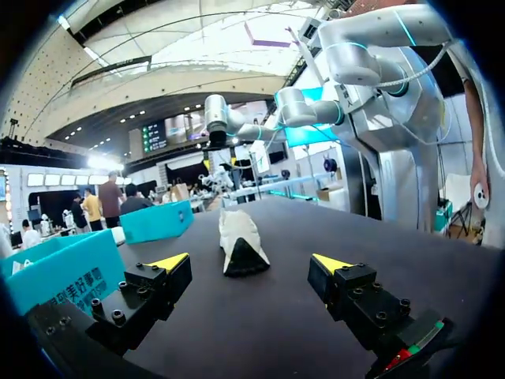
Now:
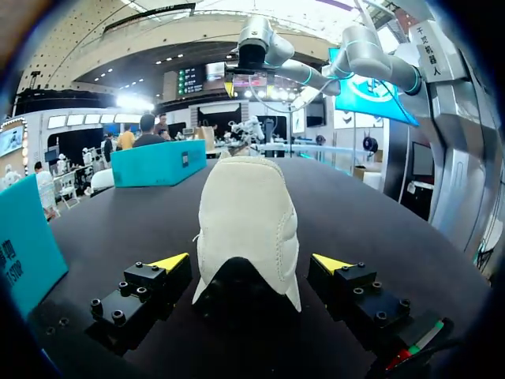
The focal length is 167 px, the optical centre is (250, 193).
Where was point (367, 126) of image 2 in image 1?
[324, 150]
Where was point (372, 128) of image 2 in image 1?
[329, 150]
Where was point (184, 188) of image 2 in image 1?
[187, 236]
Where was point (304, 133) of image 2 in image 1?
[270, 171]
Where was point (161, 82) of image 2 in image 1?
[127, 141]
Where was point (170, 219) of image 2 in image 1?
[191, 253]
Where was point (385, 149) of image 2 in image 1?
[341, 166]
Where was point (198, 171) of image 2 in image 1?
[190, 224]
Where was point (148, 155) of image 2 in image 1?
[154, 216]
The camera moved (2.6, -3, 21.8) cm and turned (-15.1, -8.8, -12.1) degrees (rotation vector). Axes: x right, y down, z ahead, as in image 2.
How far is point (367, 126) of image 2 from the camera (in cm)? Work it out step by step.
In image 1: (324, 150)
Lens distortion: too large to triangulate
Estimated depth: about 280.1 cm
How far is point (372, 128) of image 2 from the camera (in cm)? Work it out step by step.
In image 1: (329, 150)
Lens distortion: too large to triangulate
Estimated depth: about 265.5 cm
